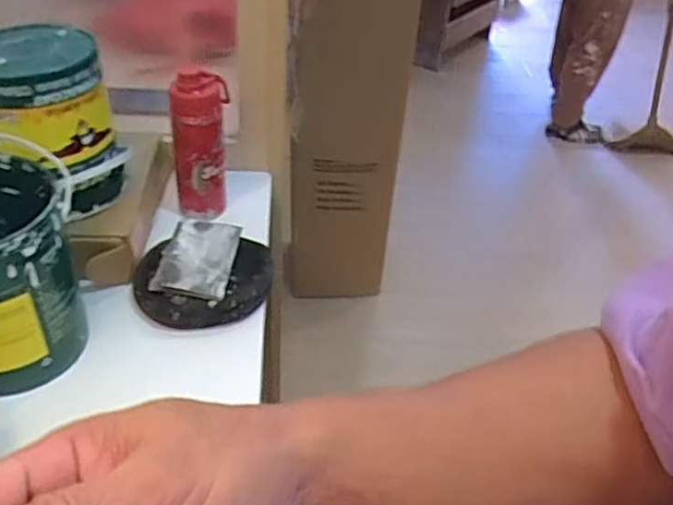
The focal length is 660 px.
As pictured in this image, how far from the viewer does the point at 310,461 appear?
27.4cm

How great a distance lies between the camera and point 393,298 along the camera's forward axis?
1904 millimetres

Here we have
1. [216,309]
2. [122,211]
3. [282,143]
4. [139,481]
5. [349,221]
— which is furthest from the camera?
[349,221]

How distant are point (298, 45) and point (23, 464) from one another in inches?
51.21

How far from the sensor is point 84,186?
0.812 meters

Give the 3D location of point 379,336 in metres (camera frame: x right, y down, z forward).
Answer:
(0.118, 0.229, 1.813)

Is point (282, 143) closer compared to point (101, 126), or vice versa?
point (101, 126)

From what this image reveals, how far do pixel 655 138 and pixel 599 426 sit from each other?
7.838 feet

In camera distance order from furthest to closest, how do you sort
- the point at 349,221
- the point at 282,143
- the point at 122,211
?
the point at 349,221 > the point at 282,143 > the point at 122,211

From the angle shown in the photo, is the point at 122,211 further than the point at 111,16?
No

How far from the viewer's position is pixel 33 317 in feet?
2.158

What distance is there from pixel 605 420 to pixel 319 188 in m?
1.311

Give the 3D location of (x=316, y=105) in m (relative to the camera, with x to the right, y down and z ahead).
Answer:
(-0.051, -0.364, 1.647)

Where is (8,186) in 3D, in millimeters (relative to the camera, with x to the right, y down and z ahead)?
(-354, -71, 711)

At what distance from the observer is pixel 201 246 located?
819 mm

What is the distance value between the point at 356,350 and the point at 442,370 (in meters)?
0.256

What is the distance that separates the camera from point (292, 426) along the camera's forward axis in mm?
274

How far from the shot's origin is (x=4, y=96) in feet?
2.308

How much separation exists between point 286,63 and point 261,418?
3.674 ft

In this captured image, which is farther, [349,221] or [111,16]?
[349,221]

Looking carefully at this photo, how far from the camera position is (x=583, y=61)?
2209mm

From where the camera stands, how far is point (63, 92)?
73.6cm

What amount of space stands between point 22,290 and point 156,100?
0.454m
